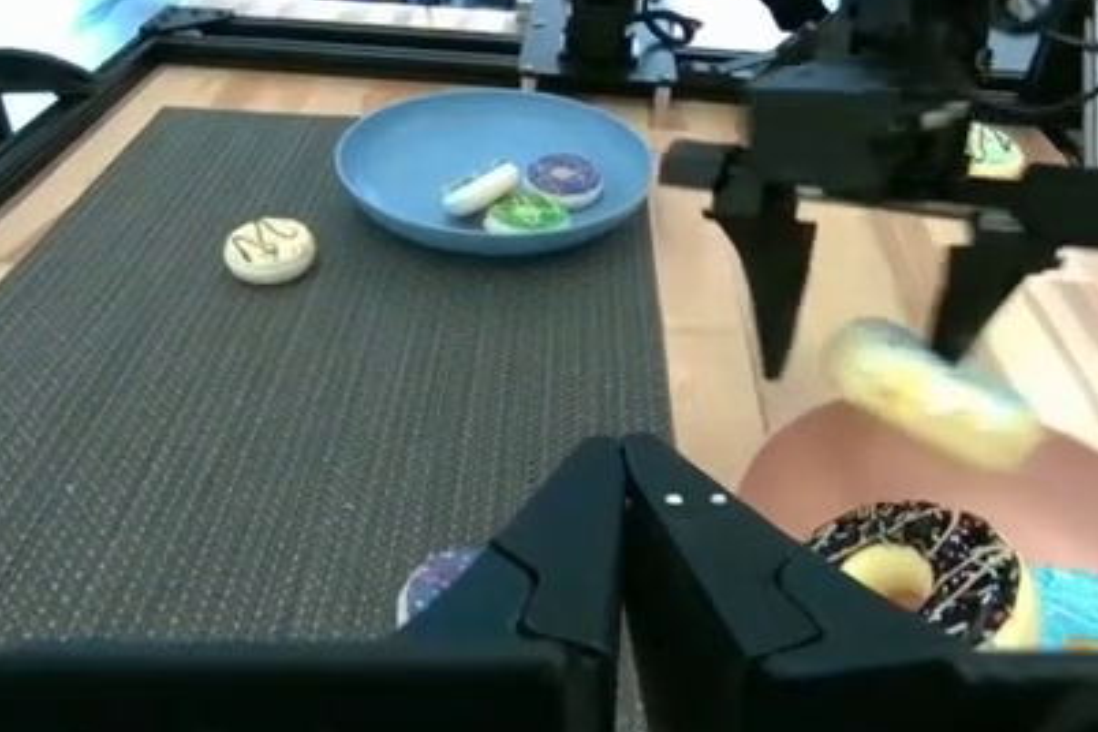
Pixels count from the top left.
Input: From the camera's view, which side of the dark brown donut at (919, 564) faces away from the blue-frosted donut at (1085, 613), right or left, so a sideways reach there won't hit the blue-frosted donut at (1085, 613)?
Output: left
Input: The blue-frosted donut at (1085, 613) would end up on which side, left or right, if the picture were turned through 360°?
Output: right
